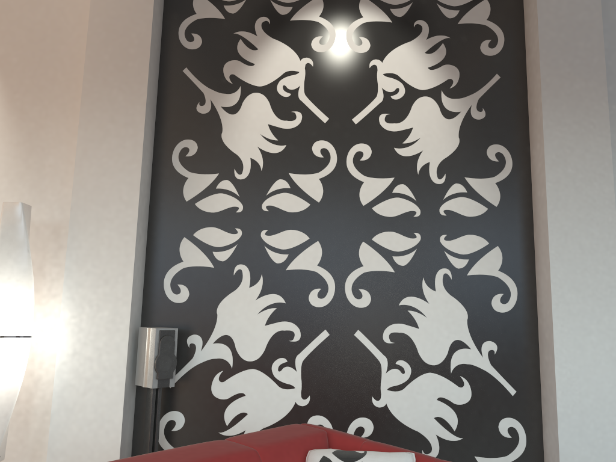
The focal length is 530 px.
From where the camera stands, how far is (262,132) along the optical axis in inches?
135

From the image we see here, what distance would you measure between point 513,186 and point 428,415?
1.50 metres

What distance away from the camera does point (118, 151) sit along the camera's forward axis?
10.5ft

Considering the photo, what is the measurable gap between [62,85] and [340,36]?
185cm

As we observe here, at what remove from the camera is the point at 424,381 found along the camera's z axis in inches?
125

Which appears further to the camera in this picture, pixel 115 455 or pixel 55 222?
pixel 55 222

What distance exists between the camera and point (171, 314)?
3.24 m

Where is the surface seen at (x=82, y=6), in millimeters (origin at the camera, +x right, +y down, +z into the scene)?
(-1511, -1503, 3568)

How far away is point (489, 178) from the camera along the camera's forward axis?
3362 millimetres

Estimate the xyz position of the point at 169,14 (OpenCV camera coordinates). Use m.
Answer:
(-0.92, -1.45, 3.55)

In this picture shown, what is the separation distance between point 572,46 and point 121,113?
280cm

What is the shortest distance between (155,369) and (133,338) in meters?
0.29

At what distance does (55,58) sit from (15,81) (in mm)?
298

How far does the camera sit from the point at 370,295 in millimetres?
3251

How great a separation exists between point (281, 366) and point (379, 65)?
202cm

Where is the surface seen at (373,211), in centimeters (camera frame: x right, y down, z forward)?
(41, -12, 333)

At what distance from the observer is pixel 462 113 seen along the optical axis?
11.3 feet

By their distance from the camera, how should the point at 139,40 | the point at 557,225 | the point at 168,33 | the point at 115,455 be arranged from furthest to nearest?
1. the point at 168,33
2. the point at 139,40
3. the point at 557,225
4. the point at 115,455

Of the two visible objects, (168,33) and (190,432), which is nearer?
(190,432)

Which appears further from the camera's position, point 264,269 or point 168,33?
point 168,33

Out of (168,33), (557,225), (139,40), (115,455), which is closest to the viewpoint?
(115,455)

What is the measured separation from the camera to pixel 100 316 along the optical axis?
304 centimetres

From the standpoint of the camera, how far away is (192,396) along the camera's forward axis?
316cm
